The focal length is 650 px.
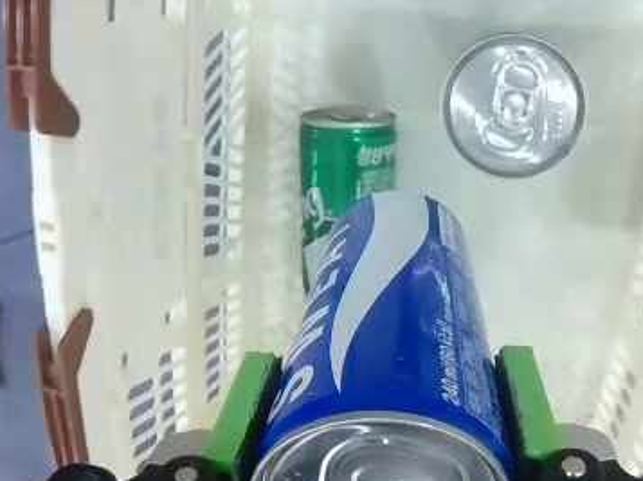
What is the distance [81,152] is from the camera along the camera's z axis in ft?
0.702

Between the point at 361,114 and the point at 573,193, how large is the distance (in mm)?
127

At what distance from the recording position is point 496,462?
10.3cm

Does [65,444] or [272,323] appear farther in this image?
[272,323]

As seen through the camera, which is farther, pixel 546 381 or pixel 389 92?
pixel 546 381

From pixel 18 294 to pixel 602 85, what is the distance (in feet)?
5.413

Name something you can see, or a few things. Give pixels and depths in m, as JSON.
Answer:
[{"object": "blue can", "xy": [384, 368], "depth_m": 0.112}, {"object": "silver-topped can", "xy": [516, 105], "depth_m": 0.217}, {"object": "open basket", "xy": [44, 24], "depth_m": 0.178}, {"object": "green can", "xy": [346, 173], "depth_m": 0.323}]

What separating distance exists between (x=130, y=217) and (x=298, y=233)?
0.511ft

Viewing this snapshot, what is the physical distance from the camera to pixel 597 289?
0.362 m

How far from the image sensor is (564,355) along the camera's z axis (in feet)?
1.254

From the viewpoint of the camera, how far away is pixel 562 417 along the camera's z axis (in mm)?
395

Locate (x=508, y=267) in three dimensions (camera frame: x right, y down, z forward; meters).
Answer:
(0.109, 0.017, 0.372)

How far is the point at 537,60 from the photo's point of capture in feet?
0.691

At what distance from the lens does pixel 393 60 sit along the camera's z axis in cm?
34.8

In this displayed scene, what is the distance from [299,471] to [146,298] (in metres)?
0.188

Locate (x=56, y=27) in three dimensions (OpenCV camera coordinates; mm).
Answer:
(-83, -65, 184)

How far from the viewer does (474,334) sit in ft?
0.438

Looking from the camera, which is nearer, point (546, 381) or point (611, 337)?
point (611, 337)
